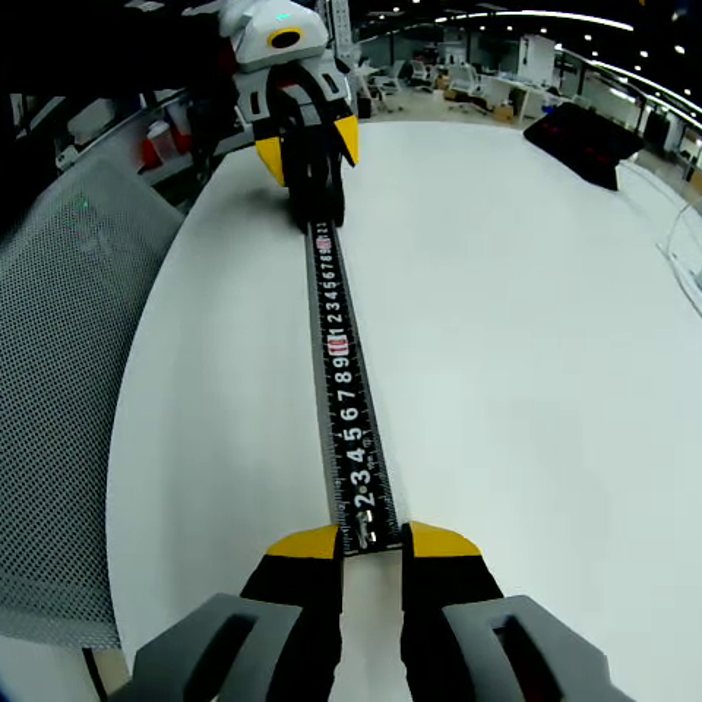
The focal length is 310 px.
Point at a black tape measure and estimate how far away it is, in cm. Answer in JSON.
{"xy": [364, 511], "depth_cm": 11.8}
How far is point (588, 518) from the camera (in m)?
0.119
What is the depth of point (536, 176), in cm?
29.5
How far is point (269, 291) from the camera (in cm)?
20.1
